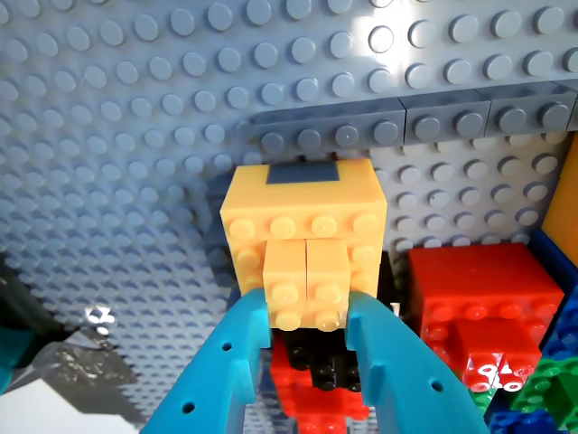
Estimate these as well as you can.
Prompt: What distance is the point at (419, 285) from the camera at?
Response: roughly 7.9 centimetres

Prompt: Is the point at (395, 51) less than 3 centimetres out from the lens? (yes/no)
Response: no

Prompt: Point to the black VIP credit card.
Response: not visible

Prompt: What's the range from the camera to the grey baseplate at (135, 135)?
Response: roughly 7.6 centimetres

